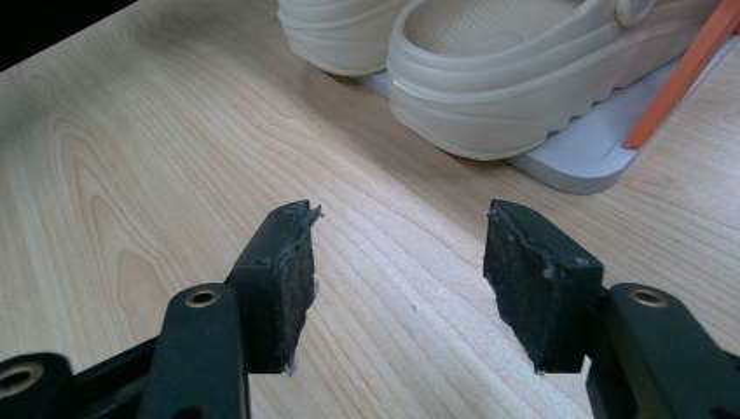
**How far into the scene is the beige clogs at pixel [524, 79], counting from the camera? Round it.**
6 in

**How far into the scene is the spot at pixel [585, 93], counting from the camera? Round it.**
7 in

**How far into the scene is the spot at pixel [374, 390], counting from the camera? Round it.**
6 in

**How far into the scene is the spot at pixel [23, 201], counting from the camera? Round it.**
10 in

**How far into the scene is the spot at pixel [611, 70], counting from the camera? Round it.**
7 in

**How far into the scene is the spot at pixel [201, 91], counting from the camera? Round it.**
11 in

